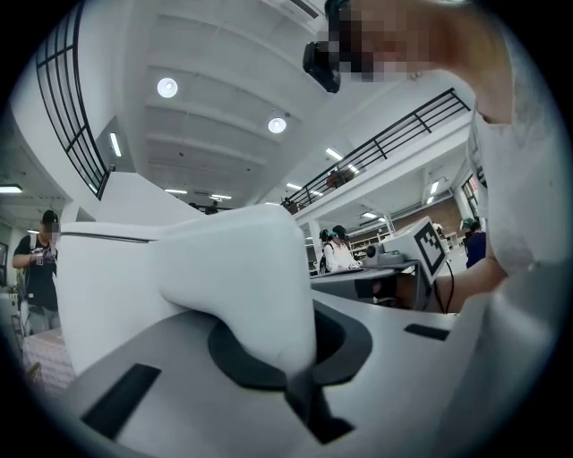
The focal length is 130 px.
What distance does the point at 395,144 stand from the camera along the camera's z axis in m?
2.177

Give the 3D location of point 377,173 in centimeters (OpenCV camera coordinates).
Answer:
(187.2, -110.2, 232.7)

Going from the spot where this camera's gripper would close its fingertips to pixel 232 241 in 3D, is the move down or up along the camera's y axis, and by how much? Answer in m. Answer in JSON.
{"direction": "up", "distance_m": 0.045}

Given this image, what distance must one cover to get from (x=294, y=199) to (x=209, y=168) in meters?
3.487

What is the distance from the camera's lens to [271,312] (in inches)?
2.67

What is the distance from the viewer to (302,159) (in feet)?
14.192

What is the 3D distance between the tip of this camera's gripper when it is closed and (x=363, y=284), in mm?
69

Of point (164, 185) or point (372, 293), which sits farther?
point (164, 185)

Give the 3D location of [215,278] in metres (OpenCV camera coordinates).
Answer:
(-0.040, 0.030, 0.070)

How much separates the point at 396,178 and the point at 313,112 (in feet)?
9.800

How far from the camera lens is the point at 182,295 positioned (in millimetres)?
74

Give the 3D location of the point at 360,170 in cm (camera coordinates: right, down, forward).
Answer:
(189.4, -143.5, 300.4)

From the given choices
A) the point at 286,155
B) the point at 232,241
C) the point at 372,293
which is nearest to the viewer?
the point at 232,241

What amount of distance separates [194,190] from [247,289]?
693.6 centimetres

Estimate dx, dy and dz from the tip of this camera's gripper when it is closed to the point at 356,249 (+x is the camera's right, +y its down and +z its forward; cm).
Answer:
(355.9, 104.9, 611.7)

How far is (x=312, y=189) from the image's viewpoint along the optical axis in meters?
4.160

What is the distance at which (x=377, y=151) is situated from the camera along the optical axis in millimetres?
2423

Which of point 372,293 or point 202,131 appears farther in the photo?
point 202,131

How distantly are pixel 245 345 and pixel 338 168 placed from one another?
3.924 meters

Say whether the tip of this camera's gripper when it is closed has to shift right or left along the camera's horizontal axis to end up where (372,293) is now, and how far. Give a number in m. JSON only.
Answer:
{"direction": "right", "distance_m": 0.079}

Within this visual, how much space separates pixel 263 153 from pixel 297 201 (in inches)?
87.85

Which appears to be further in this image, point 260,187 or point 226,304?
point 260,187

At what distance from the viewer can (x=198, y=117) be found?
2.782m

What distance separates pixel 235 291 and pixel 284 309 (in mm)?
29

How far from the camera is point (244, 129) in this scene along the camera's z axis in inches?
140.14

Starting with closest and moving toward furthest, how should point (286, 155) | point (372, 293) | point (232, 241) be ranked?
point (232, 241) < point (372, 293) < point (286, 155)

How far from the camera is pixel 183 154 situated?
12.128 feet
